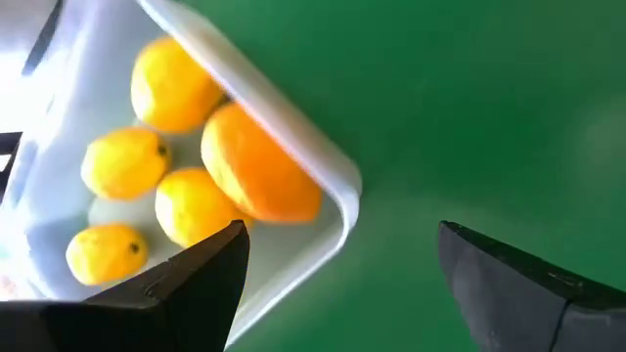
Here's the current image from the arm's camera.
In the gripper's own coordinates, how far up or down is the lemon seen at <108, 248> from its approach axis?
7 centimeters down.
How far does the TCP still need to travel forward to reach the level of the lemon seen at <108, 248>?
About 10 centimeters.
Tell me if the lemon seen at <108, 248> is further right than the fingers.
No.
